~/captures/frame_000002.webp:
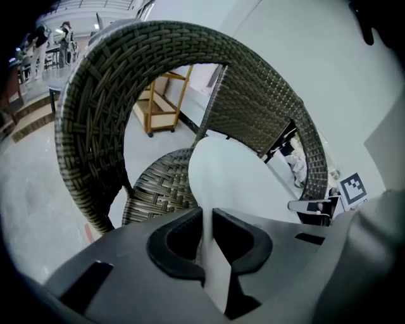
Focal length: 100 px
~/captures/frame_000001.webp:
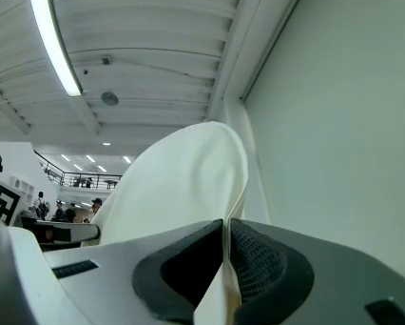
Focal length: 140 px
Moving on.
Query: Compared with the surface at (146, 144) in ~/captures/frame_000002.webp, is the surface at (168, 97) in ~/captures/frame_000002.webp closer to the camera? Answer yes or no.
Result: No.
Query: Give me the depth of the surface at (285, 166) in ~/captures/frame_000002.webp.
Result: 22.2 inches.
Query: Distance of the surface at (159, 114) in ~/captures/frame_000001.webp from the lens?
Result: 81.6 inches.
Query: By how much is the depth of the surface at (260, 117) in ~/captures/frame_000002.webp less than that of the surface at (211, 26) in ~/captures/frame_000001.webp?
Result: 29.2 inches.
